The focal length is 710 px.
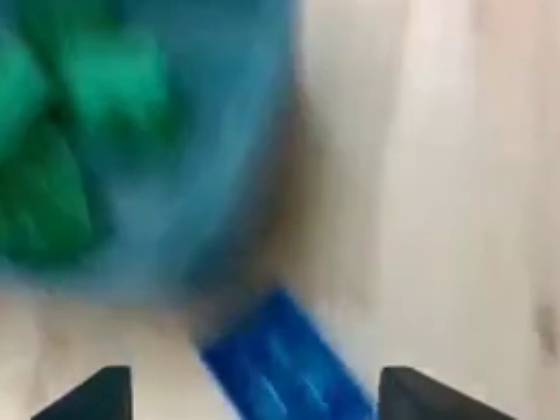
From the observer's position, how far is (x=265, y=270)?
24.5 cm

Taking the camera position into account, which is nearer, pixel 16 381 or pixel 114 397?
pixel 114 397

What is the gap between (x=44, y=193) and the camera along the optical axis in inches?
9.43

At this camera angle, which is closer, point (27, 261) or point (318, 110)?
point (27, 261)

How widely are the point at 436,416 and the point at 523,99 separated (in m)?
0.197

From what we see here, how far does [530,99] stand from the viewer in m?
0.262

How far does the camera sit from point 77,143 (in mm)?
260

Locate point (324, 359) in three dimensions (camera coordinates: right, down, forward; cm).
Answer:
(1.3, 4.4, 20.6)

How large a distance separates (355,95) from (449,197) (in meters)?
0.054

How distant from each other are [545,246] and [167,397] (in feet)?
0.432

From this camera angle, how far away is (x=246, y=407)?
202 mm

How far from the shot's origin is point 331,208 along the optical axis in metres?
0.253

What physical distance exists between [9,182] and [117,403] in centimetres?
17.1

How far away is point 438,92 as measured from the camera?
26.8 cm

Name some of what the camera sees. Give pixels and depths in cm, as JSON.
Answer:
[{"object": "blue block", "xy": [287, 386], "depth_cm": 20.4}]

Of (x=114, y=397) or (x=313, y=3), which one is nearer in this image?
(x=114, y=397)

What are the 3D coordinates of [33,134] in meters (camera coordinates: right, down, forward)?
(-0.089, -0.027, 0.249)

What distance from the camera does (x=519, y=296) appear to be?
231 millimetres
